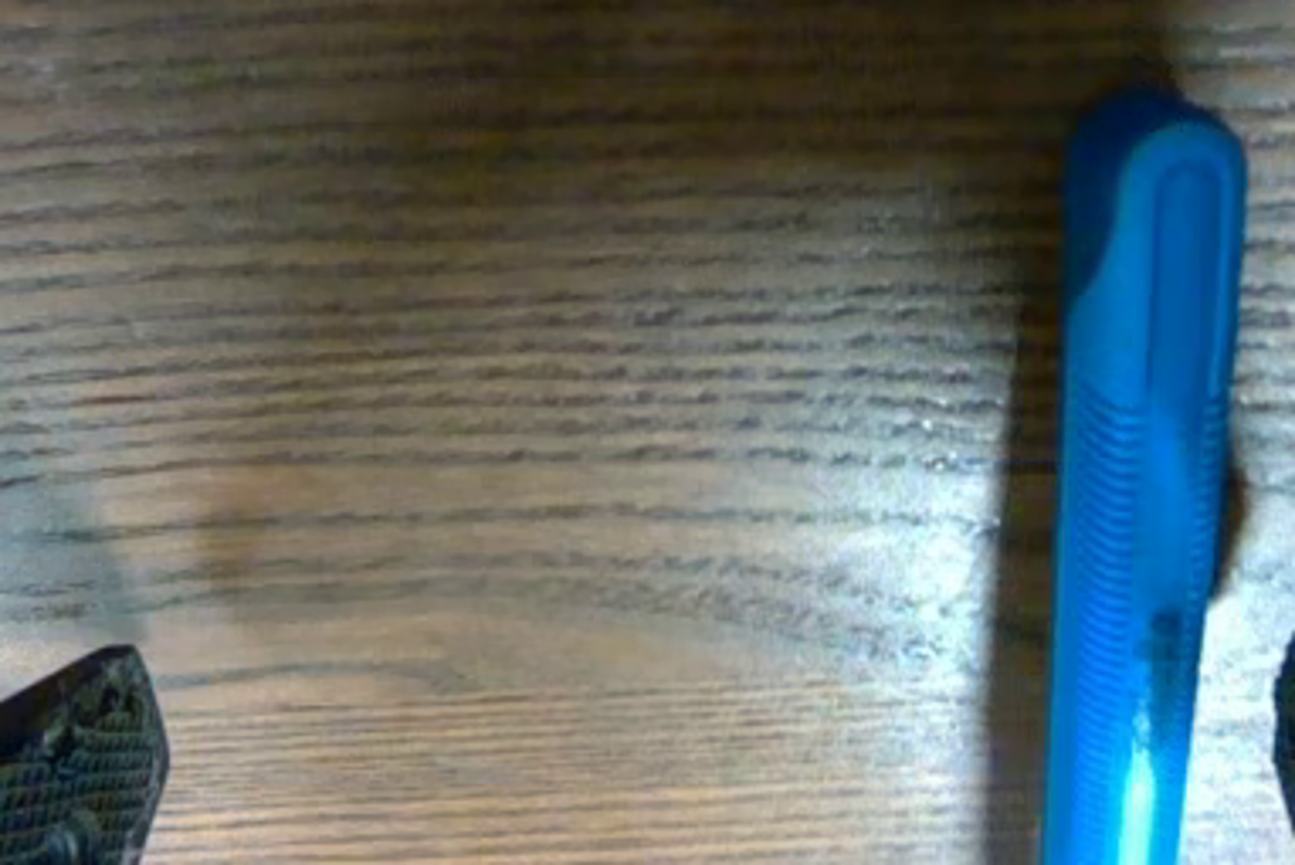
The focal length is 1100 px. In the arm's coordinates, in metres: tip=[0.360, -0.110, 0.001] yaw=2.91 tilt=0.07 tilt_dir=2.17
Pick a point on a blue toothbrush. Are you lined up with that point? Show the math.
Blue toothbrush: at (1154, 154)
Going straight down, the gripper lands at: (682, 625)
Gap right in the image ~ 0.031 m
Gap up in the image ~ 0.050 m
Image right, in the arm's axes = (cos(yaw), sin(yaw)) = (cos(2.91), sin(2.91)) = (-0.973, 0.230)
Image up, in the arm's axes = (-sin(yaw), cos(yaw)) = (-0.230, -0.973)
Move = gap right * image right + gap up * image up = 0.031 * (-0.973, 0.230) + 0.050 * (-0.230, -0.973) = (-0.042, -0.042) m
Goal = tip + move = (0.360, -0.110) + (-0.042, -0.042) = (0.318, -0.152) m
Distance to move = sqrt((-0.042)**2 + (-0.042)**2) = 0.059 m
Lined up (within 0.02 m)? 0.059 >= 0.02, so no
